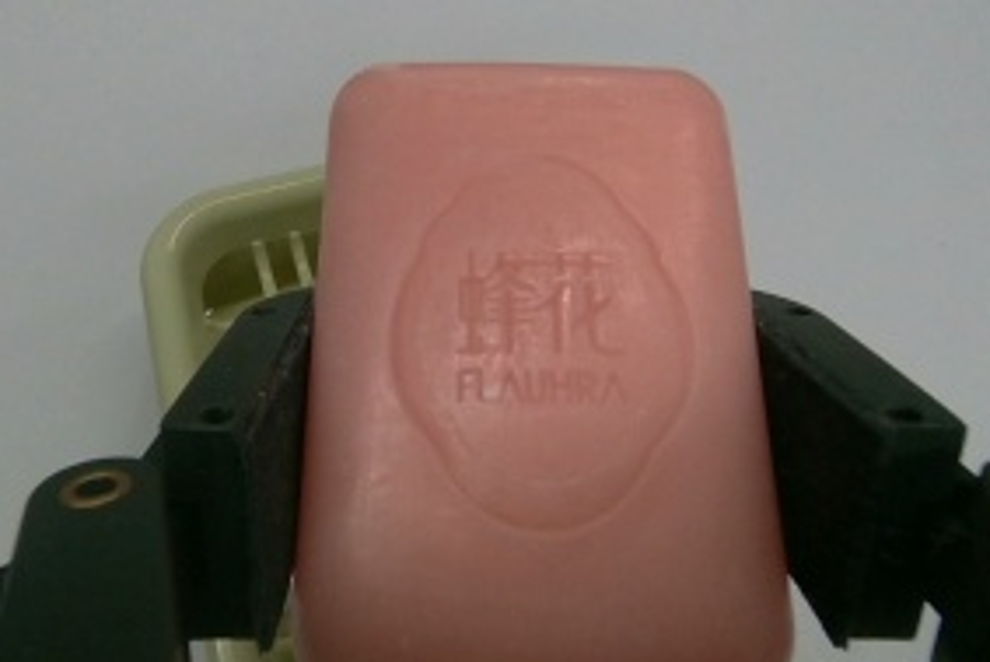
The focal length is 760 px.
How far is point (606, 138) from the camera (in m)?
0.09
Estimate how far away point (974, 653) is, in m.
0.06
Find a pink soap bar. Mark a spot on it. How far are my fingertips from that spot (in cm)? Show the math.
Where the fingertips would meet: at (505, 352), depth ≈ 11.4 cm
Pink soap bar: at (540, 565), depth ≈ 7.5 cm
Ahead = object depth − fingertip depth = 7.5 − 11.4 = -3.9 cm
Right of the fingertips ≈ 0.0 cm
Down from the fingertips ≈ 1.9 cm
Total distance = √(ahead² + right² + down²) = √((-3.9)² + 0.0² + 1.9²) = 4.3 cm
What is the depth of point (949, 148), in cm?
22.8
